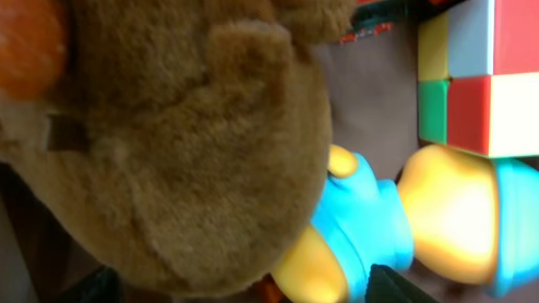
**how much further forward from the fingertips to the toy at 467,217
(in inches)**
1.1 inches

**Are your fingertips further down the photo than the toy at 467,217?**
Yes

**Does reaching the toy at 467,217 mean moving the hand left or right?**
Right

